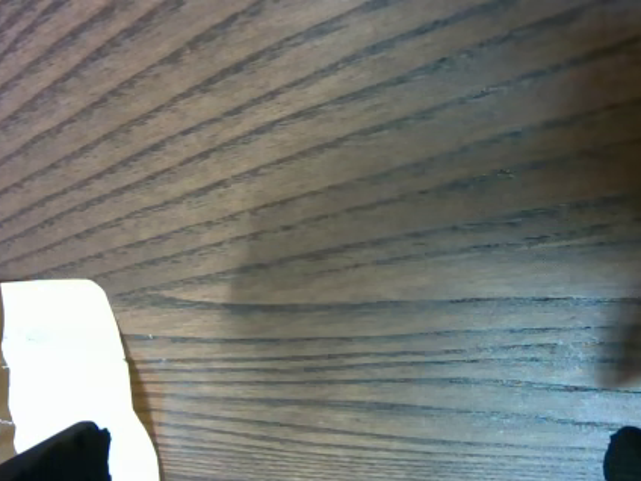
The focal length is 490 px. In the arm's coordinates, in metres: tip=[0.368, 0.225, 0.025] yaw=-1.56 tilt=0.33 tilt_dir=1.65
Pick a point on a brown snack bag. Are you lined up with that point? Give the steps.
Brown snack bag: pixel (11, 365)
Spot straight below the gripper: (412, 358)
Offset right in the picture ≈ -0.135 m
Offset up in the picture ≈ -0.028 m
Picture right, in the arm's axes = (cos(yaw), sin(yaw)) = (cos(-1.56), sin(-1.56)) = (0.011, -1.000)
Picture up, in the arm's axes = (-sin(yaw), cos(yaw)) = (1.000, 0.011)
Move = offset right * picture right + offset up * picture up = -0.135 * (0.011, -1.000) + (-0.028) * (1.000, 0.011) = (-0.029, 0.135) m
Target = tip + move = (0.368, 0.225) + (-0.029, 0.135) = (0.339, 0.360) m
Length of the move = sqrt((-0.029)^2 + 0.135^2) = 0.138 m
Lined up (within 0.02 m)? 0.138 >= 0.02, so no
